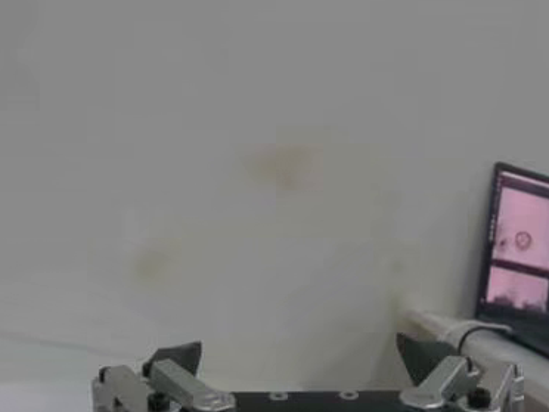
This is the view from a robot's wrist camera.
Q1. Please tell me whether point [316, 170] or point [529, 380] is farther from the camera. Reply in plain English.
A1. I think point [316, 170].

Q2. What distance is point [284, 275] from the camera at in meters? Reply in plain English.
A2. Estimated at 0.715m.

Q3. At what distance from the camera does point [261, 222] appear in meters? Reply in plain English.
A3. Its depth is about 0.710m.

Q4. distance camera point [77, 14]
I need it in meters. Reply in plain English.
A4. Point [77, 14] sits about 0.681m away.

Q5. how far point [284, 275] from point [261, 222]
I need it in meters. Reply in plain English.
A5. The distance is about 0.085m.

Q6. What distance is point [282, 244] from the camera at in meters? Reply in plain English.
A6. The depth is 0.714m.

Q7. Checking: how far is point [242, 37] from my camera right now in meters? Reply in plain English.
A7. Maybe 0.702m.

